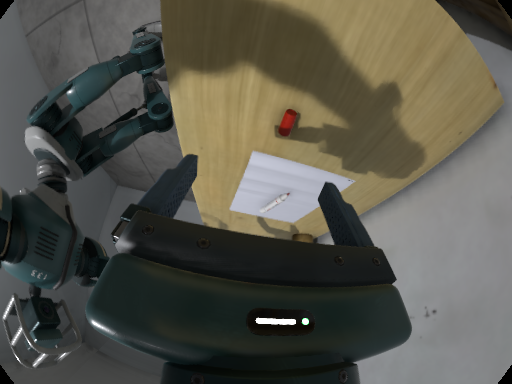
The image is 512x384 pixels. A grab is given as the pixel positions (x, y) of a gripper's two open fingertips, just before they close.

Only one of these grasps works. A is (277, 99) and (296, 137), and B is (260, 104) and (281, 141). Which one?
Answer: A

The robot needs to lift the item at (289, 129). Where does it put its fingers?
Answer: [[273, 117], [300, 123]]

